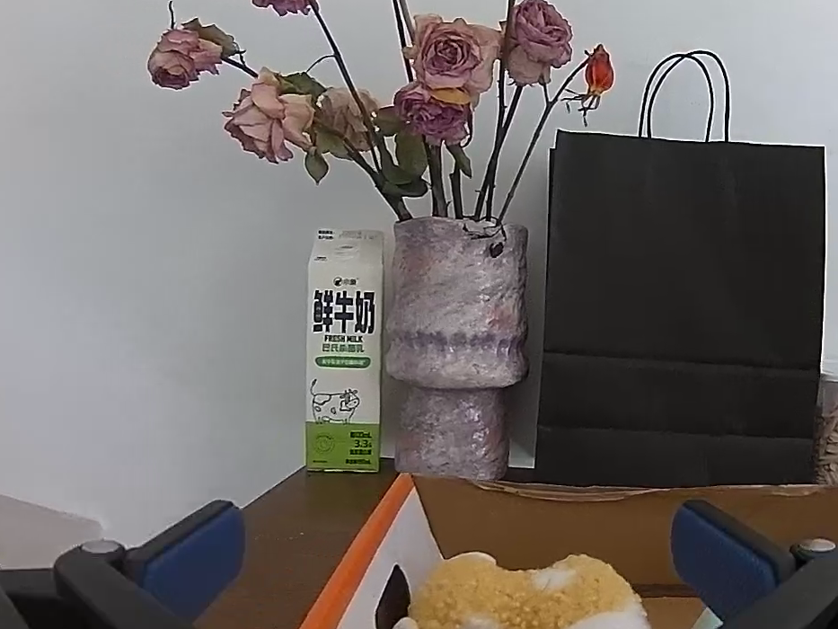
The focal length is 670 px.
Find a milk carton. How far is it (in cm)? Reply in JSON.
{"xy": [347, 351], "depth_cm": 62.6}
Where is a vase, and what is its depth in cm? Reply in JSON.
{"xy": [457, 342], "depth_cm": 58.1}
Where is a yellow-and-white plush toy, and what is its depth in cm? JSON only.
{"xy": [526, 621], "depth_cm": 26.3}
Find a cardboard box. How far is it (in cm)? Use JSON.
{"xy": [655, 519], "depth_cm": 37.9}
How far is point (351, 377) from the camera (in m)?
0.628
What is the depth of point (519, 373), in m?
0.609
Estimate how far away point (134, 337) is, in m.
0.771
